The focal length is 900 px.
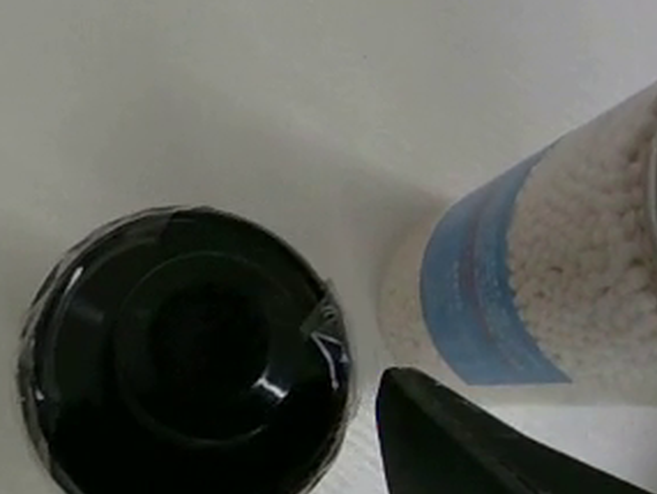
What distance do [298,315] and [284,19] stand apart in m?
0.156

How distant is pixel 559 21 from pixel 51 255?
0.579ft

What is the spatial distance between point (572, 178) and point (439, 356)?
0.265ft

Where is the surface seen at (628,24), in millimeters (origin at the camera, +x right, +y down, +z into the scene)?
(94, -71, 311)

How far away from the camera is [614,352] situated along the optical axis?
16.6 centimetres

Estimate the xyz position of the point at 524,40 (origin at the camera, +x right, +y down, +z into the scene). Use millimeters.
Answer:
(60, -65, 301)

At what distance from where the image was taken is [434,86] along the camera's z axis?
0.290 meters

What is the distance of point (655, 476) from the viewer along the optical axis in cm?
28.5

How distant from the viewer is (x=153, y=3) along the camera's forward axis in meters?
0.272

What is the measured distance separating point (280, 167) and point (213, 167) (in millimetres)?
20

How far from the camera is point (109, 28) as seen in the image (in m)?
0.268

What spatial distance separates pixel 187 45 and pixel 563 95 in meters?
0.119

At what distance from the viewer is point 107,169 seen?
26.0 cm

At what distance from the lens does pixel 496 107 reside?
0.964 ft

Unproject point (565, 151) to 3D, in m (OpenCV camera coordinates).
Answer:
(0.044, -0.018, 0.180)

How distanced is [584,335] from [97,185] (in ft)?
0.482

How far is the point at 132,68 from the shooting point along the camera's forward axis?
0.877 ft

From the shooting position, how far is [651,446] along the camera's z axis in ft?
0.940
